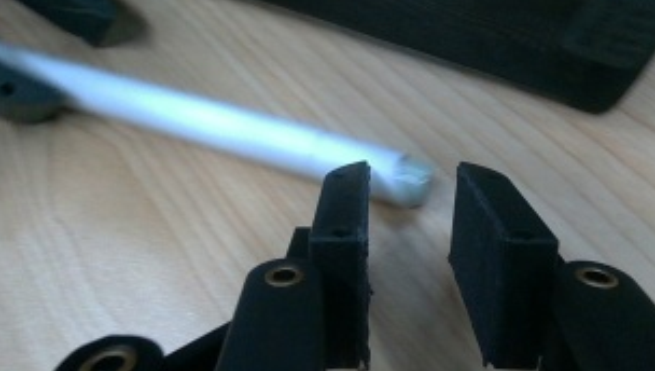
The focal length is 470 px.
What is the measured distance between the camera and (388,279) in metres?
0.11

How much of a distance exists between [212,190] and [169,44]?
58 millimetres

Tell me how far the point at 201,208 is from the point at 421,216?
5.7 cm

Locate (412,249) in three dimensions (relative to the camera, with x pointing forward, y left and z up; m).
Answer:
(0.113, -0.021, -0.016)

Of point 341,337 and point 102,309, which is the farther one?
point 102,309

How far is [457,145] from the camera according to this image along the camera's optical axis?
0.12 meters

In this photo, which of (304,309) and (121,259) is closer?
(304,309)

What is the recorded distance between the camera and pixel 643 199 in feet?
0.37

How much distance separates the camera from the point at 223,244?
0.12m

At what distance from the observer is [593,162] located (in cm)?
11.8

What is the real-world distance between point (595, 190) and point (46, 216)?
0.14m

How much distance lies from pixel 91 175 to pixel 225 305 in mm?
56

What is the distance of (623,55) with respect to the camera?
3.99 inches

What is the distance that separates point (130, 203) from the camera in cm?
12.9

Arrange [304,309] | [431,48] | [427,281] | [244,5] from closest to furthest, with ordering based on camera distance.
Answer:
[304,309], [427,281], [431,48], [244,5]

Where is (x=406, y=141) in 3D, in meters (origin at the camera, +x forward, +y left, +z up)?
(0.128, -0.022, 0.012)

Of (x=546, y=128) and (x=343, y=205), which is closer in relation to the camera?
(x=343, y=205)

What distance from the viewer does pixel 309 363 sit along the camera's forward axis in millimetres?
53

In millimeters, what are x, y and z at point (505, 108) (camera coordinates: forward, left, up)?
(129, -51, 22)

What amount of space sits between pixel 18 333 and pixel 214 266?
4.8 cm

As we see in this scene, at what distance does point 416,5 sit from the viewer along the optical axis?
0.401 ft

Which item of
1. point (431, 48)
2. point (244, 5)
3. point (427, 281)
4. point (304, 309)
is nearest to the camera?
point (304, 309)

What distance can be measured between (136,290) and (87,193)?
0.03 metres
